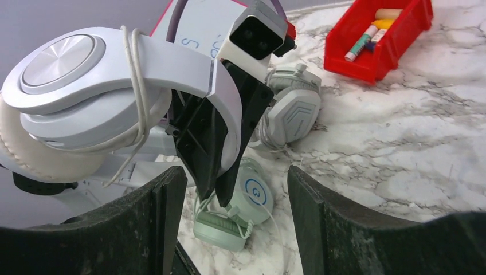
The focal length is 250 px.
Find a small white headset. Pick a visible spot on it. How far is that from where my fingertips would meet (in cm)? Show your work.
Where the fingertips would meet: at (235, 170), depth ~ 14.9 cm
Small white headset: at (287, 120), depth ~ 44.9 cm
Forward = object depth - fingertip depth = 44.9 - 14.9 = 30.0 cm
Right of the fingertips ~ 8.4 cm
Down from the fingertips ~ -5.2 cm
Distance = sqrt(forward**2 + right**2 + down**2) = sqrt(30.0**2 + 8.4**2 + (-5.2)**2) = 31.6 cm
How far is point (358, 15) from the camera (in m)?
0.489
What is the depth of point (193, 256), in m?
0.544
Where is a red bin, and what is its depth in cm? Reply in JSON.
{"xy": [372, 65], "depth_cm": 41.9}
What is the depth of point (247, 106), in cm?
23.8
